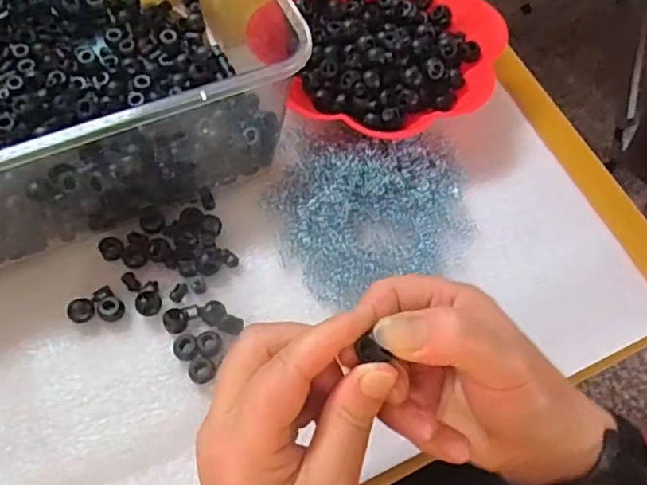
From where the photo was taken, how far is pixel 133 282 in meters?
0.434

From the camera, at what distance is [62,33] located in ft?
1.715

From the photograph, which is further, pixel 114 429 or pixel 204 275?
pixel 204 275

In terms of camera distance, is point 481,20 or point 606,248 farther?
point 481,20

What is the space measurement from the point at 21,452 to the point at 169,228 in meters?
0.179

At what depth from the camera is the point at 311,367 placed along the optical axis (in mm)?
251

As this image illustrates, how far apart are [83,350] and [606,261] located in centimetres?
38.9

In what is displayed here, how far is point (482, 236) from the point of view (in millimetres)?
464

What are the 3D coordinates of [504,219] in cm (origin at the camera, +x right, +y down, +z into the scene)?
(14.2, -1.8, 47.2)

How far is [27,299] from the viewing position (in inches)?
16.70

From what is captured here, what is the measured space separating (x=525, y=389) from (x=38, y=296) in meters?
0.332

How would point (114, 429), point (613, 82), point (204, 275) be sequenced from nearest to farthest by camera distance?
point (114, 429) → point (204, 275) → point (613, 82)

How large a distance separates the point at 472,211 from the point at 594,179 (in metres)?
0.108

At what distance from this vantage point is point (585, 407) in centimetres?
29.4

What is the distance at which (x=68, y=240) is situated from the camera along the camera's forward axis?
0.434 metres

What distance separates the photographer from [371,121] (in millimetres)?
475

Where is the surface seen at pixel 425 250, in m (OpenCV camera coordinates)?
(0.076, 0.006, 0.451)

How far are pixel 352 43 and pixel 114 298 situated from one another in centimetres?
27.5

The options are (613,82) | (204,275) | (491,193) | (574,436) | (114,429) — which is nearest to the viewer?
(574,436)

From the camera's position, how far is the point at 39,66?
50.1cm

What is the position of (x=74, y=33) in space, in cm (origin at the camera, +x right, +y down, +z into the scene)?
(-21.1, -17.7, 52.1)

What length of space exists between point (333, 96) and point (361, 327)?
27.7cm

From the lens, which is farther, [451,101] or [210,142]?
[451,101]
